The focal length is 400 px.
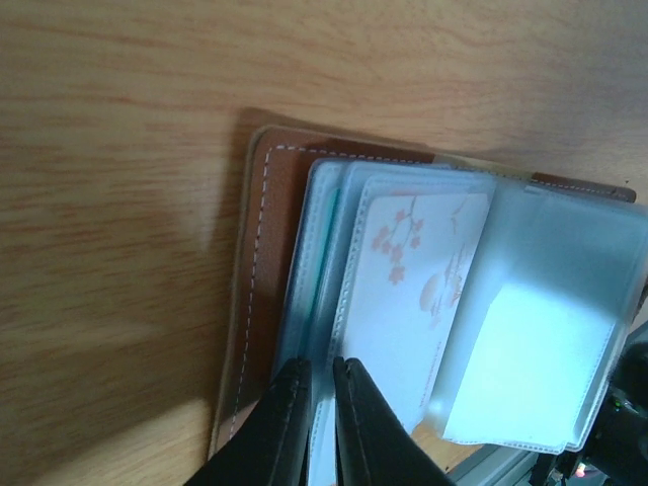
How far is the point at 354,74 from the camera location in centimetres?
8.8

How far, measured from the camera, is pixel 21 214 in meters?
0.060

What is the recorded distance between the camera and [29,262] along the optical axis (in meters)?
0.063

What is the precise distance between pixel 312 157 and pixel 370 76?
24mm

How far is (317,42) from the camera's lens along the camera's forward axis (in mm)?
80

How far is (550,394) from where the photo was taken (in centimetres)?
13.5

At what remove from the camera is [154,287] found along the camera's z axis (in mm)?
77

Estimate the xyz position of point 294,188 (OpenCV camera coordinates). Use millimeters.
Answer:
(-6, -11, 84)

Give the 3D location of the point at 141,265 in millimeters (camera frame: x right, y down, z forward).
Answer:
(-34, 5, 74)

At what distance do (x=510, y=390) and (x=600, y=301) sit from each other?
42 mm

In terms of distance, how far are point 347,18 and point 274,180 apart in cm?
3.7

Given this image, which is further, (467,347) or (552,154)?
(552,154)

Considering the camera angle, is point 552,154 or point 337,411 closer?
point 337,411

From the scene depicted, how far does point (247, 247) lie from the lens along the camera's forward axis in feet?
0.274

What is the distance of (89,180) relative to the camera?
0.064 m

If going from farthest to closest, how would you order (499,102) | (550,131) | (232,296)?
(550,131)
(499,102)
(232,296)

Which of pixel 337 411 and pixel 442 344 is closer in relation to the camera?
pixel 337 411

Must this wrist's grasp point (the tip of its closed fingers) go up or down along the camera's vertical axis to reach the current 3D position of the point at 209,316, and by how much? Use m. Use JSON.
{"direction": "up", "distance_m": 0.017}

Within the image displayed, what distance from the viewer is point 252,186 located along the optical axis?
0.080 m

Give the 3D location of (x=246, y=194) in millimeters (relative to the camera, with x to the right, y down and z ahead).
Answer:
(-15, -9, 81)

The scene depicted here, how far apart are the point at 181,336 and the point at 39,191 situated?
0.039m

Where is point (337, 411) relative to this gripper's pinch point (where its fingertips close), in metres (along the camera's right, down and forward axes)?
(0.003, 0.000, -0.018)

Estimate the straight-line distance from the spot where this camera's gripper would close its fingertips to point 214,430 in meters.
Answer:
0.030

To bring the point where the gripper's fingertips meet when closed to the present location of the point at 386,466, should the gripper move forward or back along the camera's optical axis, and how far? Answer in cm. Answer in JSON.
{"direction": "back", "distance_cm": 4.2}

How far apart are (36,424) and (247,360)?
41 mm

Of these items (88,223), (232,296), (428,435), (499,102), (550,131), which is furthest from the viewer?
(428,435)

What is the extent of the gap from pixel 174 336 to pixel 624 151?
0.232 m
